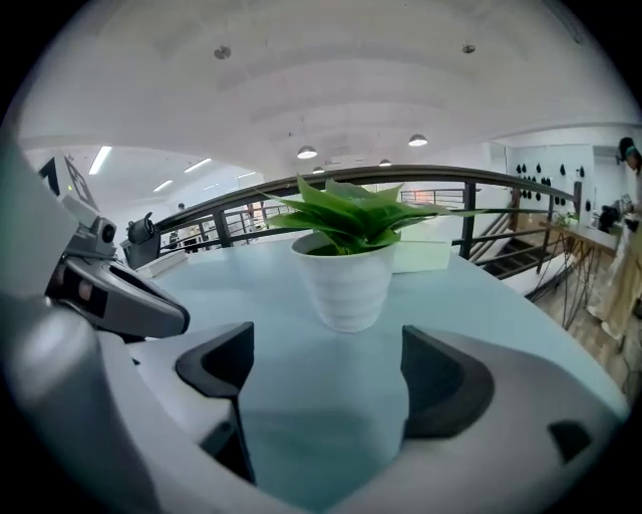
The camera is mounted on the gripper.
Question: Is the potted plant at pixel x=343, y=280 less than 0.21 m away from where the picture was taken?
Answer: yes

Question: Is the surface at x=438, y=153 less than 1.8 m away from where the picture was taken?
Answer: no

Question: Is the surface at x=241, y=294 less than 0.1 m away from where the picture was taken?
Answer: no

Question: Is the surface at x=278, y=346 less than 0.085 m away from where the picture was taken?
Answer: no

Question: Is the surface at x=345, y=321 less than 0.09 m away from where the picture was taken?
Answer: no

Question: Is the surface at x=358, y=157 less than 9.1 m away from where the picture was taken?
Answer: yes

